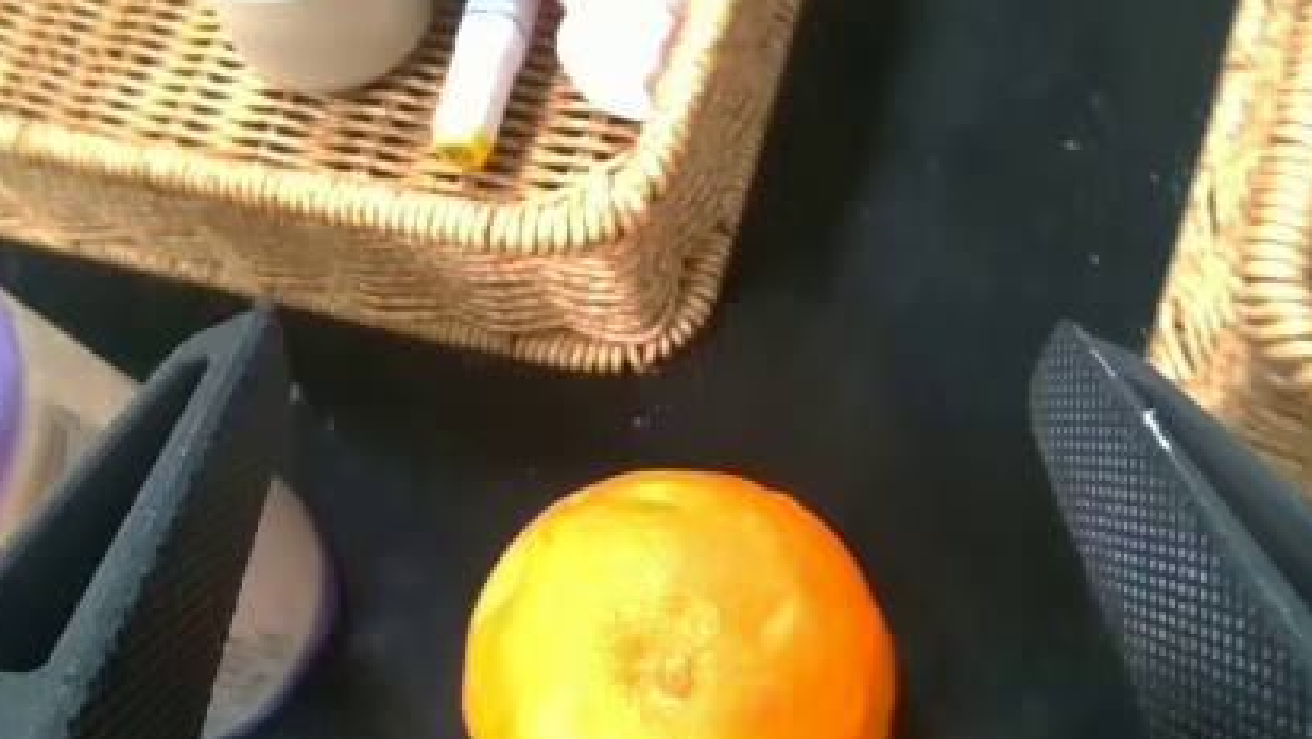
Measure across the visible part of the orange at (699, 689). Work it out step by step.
Physical size ≈ 6.8 cm
Edges: (461, 666), (892, 709)
Apparent size = sqrt((892 - 461)^2 + (709 - 666)^2) = 433 px
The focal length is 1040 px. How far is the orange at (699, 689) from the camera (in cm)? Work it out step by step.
Depth = focal length * physical size / apparent size = 1040 * 6.8 / 433 = 16.3 cm
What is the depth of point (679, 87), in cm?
18.3
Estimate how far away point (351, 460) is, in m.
0.249
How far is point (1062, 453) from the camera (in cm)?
12.0
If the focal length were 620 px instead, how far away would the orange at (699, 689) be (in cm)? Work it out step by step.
Depth = focal length * physical size / apparent size = 620 * 6.8 / 433 = 9.7 cm
